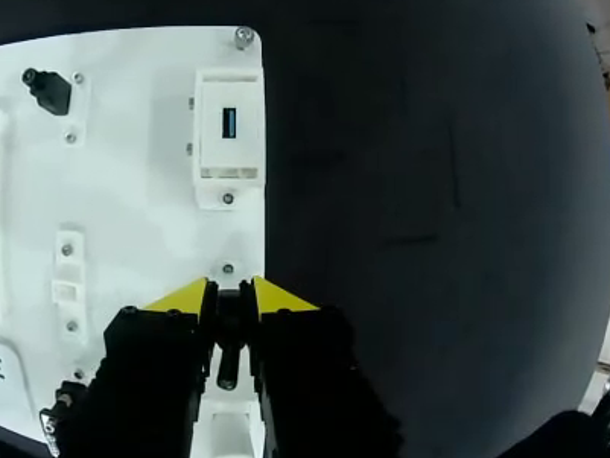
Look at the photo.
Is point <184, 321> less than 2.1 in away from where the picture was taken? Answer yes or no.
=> no
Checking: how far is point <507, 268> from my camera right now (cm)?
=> 19.9 cm
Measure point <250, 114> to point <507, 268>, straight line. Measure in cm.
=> 20.3 cm
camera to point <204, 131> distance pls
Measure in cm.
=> 11.3 cm
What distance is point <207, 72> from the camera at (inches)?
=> 4.4 in
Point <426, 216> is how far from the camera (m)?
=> 0.174 m
